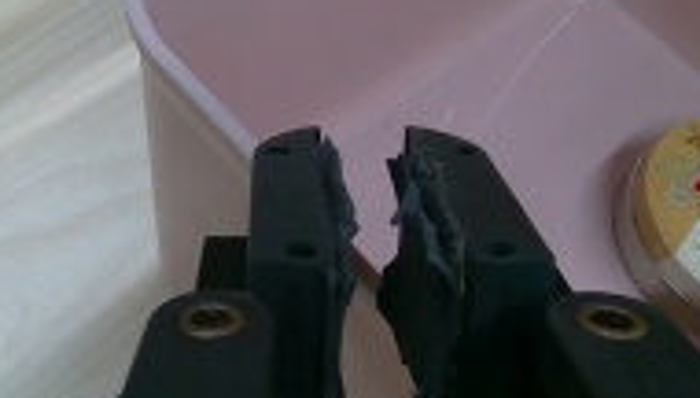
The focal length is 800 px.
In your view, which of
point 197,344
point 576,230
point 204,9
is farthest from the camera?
point 576,230

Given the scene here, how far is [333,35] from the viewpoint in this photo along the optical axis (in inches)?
8.47

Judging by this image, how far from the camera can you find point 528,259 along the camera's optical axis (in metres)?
0.078

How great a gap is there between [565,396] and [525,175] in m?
0.207

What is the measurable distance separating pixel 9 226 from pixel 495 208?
0.186m

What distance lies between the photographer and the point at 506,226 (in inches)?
3.29

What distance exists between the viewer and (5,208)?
0.234 meters

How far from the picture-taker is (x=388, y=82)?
0.885ft

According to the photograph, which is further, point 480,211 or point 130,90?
point 130,90

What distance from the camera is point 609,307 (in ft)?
0.247

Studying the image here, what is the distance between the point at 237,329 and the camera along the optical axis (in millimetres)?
71

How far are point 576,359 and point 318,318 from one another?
0.079 ft

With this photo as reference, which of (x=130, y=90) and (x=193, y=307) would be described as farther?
(x=130, y=90)

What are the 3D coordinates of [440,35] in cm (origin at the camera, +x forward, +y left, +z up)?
(27.4, -3.0, 5.6)

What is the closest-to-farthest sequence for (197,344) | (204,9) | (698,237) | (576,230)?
(197,344) → (204,9) → (698,237) → (576,230)

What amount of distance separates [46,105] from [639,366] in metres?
0.226

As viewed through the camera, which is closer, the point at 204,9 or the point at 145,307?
the point at 204,9

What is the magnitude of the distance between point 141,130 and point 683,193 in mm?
170

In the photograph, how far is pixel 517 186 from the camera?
26.8 centimetres

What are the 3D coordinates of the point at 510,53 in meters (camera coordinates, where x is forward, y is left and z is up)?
(0.292, -0.057, 0.053)

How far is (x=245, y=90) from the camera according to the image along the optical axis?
201mm

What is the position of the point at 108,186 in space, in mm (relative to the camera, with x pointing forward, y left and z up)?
(244, 75, 4)

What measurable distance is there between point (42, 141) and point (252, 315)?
197 mm
